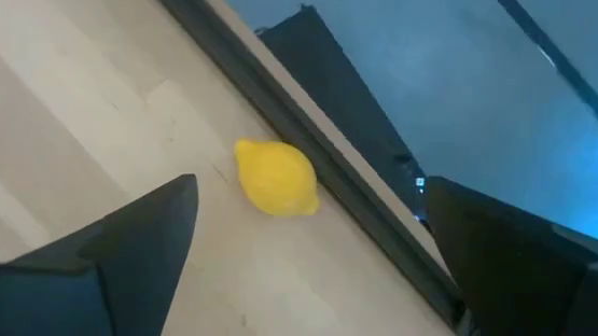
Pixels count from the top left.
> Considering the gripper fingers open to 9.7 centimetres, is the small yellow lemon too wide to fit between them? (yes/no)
no
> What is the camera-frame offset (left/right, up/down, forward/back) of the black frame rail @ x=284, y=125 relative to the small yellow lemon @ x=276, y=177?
right: 0.6 centimetres, up: 3.0 centimetres and forward: 2.2 centimetres
